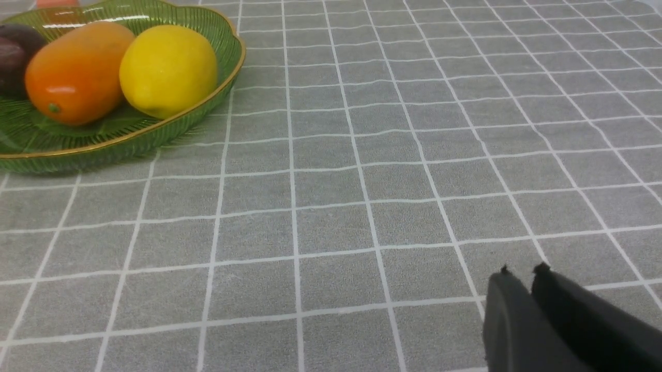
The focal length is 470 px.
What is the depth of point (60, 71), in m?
0.331
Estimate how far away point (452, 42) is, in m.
0.482
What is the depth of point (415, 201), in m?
0.308
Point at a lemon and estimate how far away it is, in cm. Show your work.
Location: (168, 70)
Edge pixels: (123, 92), (211, 45)
Span in pixels = √((211 − 123)² + (92 − 45)²) = 100 px
Real span ≈ 7.6 cm
Distance = focal length × real span / span in pixels = 470 × 7.6 / 100 = 35.7 cm
